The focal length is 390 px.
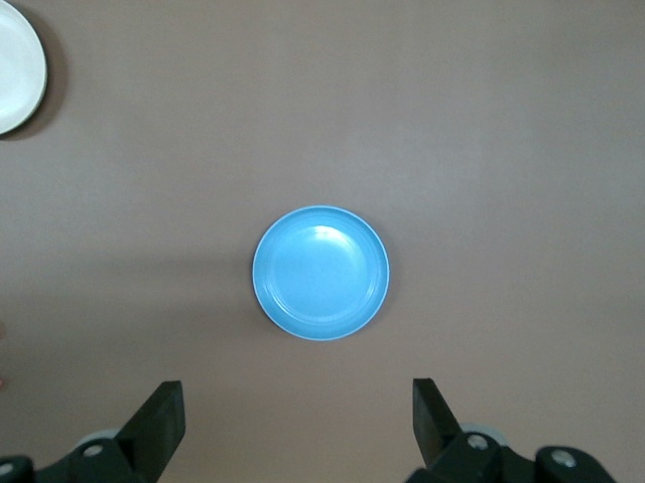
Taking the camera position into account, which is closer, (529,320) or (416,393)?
(416,393)

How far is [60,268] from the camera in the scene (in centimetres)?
58.9

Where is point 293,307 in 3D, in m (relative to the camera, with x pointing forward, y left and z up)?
(0.583, 0.046, -0.096)

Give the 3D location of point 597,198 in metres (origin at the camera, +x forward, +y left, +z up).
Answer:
(0.577, -0.407, 0.067)

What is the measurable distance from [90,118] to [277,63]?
0.947 ft

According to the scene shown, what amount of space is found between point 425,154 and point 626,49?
0.32 meters

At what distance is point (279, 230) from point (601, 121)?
19.65 inches

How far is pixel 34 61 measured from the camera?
55.0cm

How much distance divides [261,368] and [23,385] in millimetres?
375

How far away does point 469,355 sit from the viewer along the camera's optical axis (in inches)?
23.52

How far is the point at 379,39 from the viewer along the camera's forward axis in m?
0.56

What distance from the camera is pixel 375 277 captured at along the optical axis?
0.58 metres

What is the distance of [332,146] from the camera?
57.4 cm

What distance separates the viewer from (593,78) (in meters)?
0.56

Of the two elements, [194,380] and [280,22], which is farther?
[194,380]

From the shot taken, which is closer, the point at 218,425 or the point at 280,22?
the point at 280,22

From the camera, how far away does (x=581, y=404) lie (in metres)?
0.60

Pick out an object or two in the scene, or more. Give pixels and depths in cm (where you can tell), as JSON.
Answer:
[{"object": "beige plate", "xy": [15, 69]}, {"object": "blue plate", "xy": [320, 272], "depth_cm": 58.1}]
